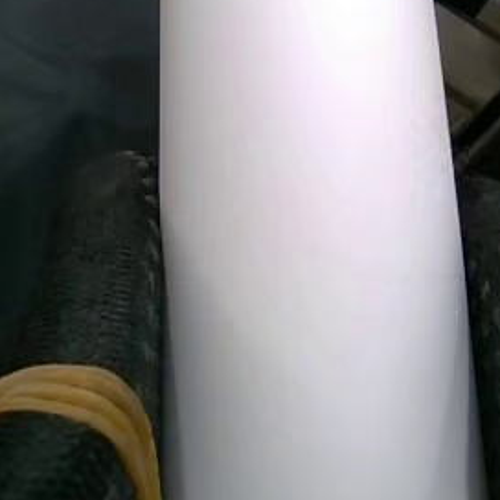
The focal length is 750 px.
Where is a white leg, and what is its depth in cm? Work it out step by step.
Location: (298, 162)
Endpoints: (158, 181), (452, 176)
Apparent size = sqrt((452 - 158)^2 + (181 - 176)^2) = 294 px
Real size ≈ 3.2 cm
Distance = focal length * real size / apparent size = 750 * 3.2 / 294 = 8.2 cm
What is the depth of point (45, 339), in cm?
6.1
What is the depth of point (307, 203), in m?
0.073
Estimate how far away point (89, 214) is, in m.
0.077
